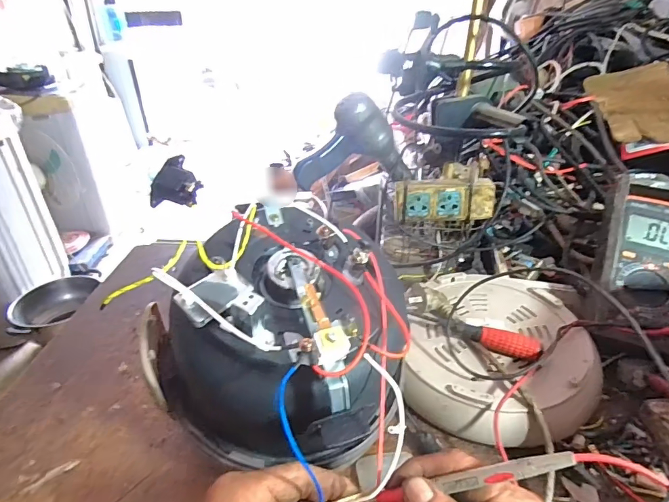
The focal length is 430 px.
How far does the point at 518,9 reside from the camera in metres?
1.552

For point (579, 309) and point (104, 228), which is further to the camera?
point (104, 228)

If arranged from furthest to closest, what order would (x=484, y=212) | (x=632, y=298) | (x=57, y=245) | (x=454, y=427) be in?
1. (x=57, y=245)
2. (x=484, y=212)
3. (x=632, y=298)
4. (x=454, y=427)

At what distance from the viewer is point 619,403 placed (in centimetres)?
45.0

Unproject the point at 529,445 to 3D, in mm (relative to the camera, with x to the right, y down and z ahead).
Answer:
(172, 172, 383)

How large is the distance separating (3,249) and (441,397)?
1.634 metres

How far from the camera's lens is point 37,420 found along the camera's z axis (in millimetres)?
403

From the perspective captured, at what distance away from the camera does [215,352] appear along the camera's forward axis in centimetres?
29.2

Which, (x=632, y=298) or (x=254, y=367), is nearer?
(x=254, y=367)

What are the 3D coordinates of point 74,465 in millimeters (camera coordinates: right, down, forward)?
(-231, 191, 371)

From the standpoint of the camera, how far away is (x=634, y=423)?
1.398ft

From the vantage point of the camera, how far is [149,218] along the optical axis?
2.427 meters

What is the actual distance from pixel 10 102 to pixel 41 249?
0.626m

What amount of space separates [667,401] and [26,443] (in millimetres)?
618

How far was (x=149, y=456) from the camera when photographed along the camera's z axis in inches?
15.19

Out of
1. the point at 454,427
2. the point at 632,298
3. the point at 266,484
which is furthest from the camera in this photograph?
the point at 632,298

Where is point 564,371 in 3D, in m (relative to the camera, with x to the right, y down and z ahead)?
(0.223, 0.117, 0.421)

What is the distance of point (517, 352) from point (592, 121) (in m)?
0.476

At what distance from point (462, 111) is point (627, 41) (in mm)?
495

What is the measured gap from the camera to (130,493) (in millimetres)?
356

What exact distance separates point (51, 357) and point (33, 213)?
1437mm

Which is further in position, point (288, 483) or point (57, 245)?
point (57, 245)

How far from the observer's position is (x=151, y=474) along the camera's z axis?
0.372m
